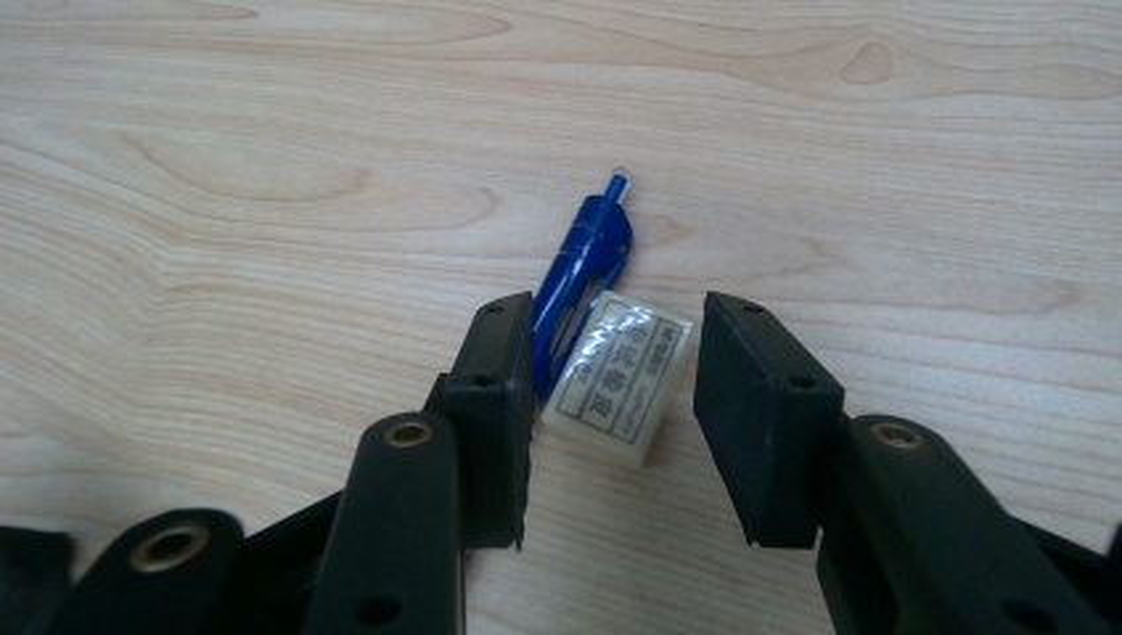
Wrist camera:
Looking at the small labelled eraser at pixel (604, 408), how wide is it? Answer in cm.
Roughly 2.1 cm.
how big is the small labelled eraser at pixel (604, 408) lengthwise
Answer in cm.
Roughly 3.2 cm.
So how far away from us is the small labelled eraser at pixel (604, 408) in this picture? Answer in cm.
Roughly 11.7 cm.
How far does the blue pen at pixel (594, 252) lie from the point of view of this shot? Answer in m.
Roughly 0.134 m.
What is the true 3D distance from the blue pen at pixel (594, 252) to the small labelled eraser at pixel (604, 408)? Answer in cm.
Roughly 3.8 cm.
